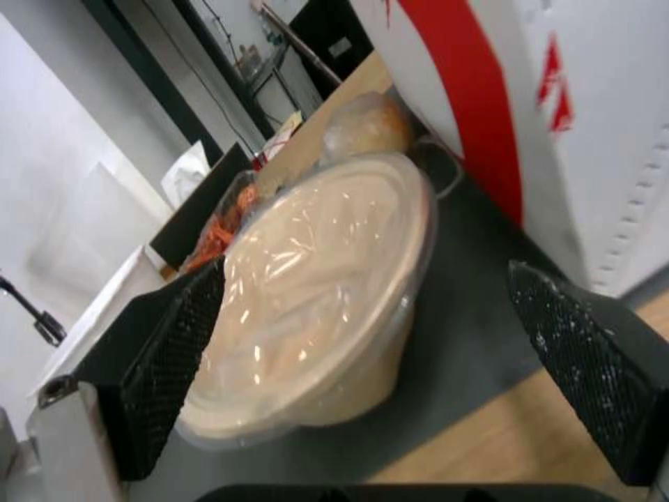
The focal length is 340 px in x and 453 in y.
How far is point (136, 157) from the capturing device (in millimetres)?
791

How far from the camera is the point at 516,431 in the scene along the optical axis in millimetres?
129

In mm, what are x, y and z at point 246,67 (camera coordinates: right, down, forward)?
(-451, -694, 1711)

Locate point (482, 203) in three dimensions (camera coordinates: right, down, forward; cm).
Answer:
(9.6, -2.2, 21.7)

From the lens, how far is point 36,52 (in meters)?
0.667

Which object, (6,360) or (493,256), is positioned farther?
(6,360)

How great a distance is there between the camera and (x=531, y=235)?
146 mm

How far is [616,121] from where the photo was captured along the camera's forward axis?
9.1cm

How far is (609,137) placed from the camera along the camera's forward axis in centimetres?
9.2

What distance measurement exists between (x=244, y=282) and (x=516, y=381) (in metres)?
0.205

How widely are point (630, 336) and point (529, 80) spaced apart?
0.175 feet

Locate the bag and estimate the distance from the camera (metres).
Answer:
[557,104], 0.089 metres

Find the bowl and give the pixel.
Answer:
(321,279)

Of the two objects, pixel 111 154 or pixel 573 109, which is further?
pixel 111 154

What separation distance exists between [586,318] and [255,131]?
54.63 inches

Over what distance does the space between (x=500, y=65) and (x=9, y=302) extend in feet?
3.949

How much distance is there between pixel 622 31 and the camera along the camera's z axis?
8.2cm

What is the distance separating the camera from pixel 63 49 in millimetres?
725

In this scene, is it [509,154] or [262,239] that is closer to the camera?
[509,154]
